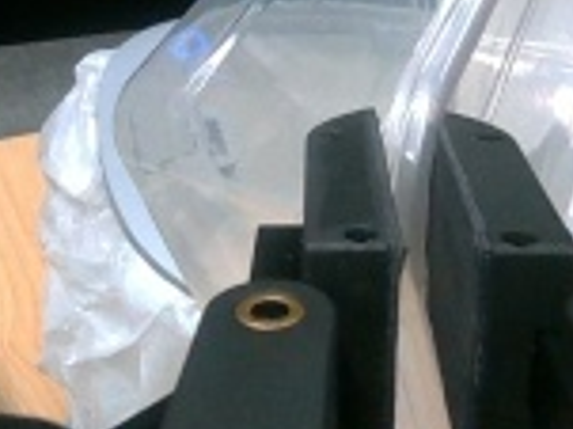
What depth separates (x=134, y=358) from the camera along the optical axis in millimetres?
280

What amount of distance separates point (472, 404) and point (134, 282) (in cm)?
19.7

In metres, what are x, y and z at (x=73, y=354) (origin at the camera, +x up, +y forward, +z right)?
(-0.051, 0.309, -0.077)

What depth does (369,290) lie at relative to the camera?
79 millimetres

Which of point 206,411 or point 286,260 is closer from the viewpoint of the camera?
point 206,411

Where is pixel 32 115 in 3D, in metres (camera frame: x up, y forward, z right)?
(0.170, 1.419, -0.433)

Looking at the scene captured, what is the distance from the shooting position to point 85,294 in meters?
0.302

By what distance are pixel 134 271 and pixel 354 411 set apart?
195mm

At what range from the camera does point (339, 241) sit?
0.079 meters

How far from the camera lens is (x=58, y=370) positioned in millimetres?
335

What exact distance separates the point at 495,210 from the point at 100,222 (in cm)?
23.9

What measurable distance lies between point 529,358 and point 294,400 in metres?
0.028

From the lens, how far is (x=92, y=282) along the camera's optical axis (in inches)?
11.57

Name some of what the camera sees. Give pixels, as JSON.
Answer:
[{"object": "container", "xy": [354, 17]}]

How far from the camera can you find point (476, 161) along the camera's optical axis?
0.093 m

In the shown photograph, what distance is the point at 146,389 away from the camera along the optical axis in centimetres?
27.9
